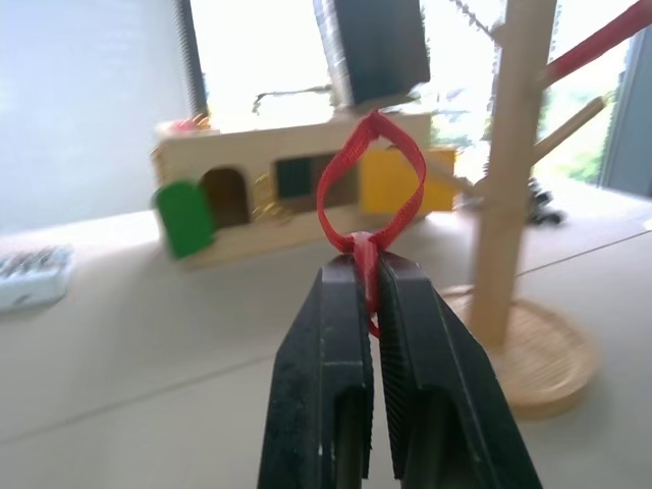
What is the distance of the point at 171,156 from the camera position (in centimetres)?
39.2

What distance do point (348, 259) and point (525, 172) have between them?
0.553 ft

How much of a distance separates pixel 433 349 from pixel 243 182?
389 mm

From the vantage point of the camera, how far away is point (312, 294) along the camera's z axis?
0.08 m

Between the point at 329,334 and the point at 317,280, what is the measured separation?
17 millimetres

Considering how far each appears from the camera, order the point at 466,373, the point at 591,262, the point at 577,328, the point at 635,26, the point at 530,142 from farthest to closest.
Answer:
the point at 591,262
the point at 577,328
the point at 530,142
the point at 635,26
the point at 466,373

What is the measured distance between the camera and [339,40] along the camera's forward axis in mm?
473

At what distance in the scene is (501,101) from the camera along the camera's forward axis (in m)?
0.20

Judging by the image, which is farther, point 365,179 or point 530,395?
point 365,179

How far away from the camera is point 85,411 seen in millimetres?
228

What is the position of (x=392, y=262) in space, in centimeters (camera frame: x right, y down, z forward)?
(1.5, 0.4, 8.9)

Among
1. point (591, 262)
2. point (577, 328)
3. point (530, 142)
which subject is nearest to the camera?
point (530, 142)

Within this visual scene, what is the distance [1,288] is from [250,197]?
242 millimetres

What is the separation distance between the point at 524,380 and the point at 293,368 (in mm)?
210

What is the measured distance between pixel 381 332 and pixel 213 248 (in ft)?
1.20

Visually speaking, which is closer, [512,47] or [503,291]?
[512,47]

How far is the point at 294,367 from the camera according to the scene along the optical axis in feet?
0.21

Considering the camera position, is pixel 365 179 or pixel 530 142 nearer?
pixel 530 142

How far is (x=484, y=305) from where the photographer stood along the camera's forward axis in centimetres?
25.8

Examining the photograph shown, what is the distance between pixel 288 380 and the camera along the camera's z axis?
0.06 m

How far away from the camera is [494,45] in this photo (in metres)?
0.20

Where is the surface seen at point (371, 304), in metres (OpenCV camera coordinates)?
(0.010, 0.013, 0.087)

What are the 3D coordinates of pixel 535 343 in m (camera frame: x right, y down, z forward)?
(0.135, 0.063, 0.257)
